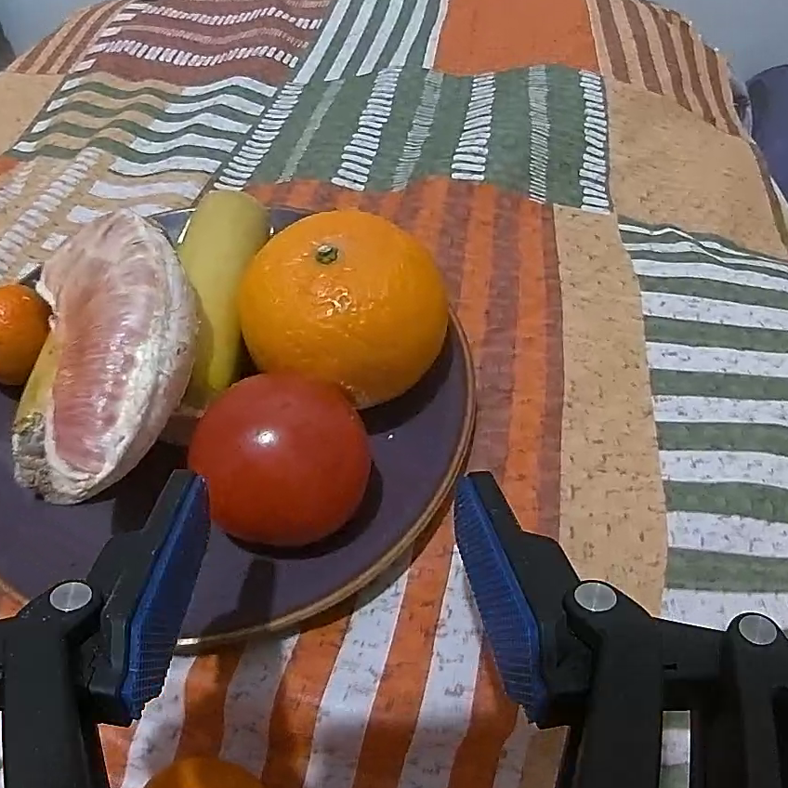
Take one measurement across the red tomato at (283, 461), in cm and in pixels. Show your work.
Real span ≈ 4.7 cm
Opposite edges: (246, 377), (319, 541)
Span in pixels = sqrt((319 - 246)^2 + (541 - 377)^2) = 180 px
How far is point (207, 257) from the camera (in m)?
0.202
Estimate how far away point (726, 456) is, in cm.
15.4
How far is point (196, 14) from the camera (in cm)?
44.7
